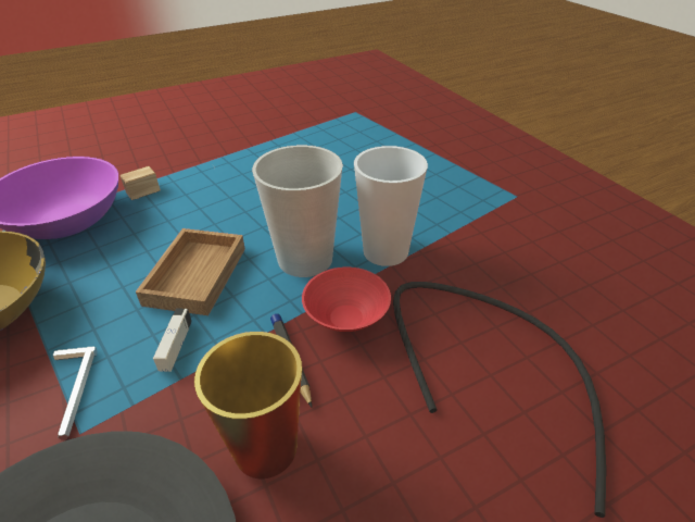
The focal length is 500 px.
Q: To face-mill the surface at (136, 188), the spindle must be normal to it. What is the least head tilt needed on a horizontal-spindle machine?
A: approx. 0°
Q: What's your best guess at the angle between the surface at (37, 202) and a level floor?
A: approx. 40°
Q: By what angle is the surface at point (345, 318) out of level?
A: approx. 0°
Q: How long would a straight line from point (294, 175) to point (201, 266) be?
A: approx. 13.7 cm
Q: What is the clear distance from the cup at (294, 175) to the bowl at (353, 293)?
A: approx. 2.6 cm
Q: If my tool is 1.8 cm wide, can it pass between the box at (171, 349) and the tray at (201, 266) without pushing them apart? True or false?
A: false
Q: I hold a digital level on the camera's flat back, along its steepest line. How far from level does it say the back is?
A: approx. 50°
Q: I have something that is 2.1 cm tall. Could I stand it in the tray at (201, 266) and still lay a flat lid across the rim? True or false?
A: false
